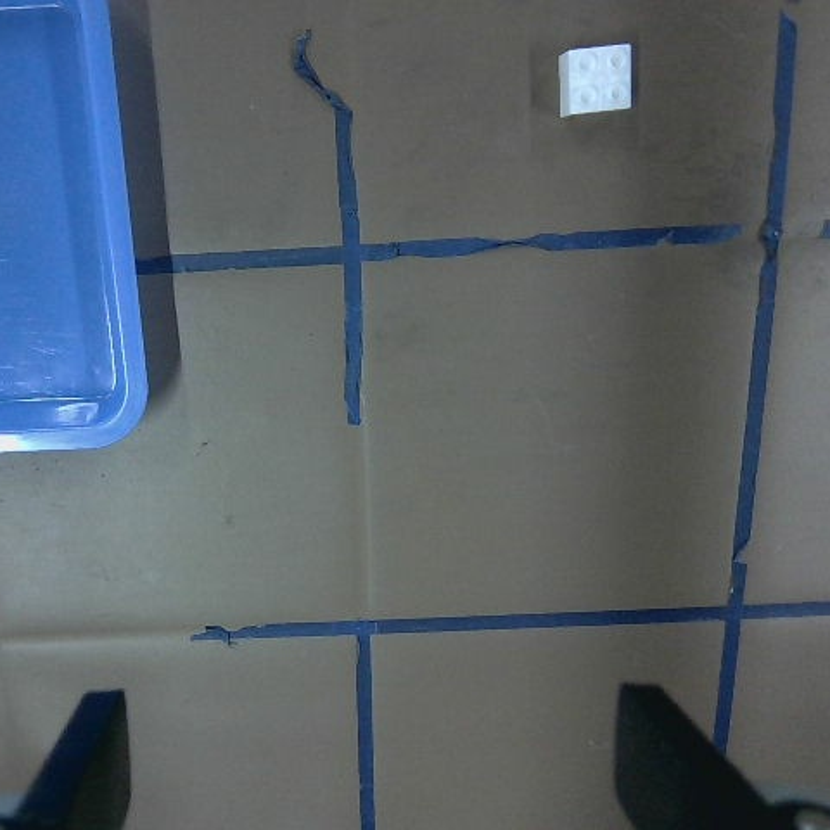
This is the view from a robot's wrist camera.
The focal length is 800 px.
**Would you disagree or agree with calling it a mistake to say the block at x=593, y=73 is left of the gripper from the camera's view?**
Agree.

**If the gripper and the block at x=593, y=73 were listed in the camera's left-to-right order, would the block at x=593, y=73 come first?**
No.

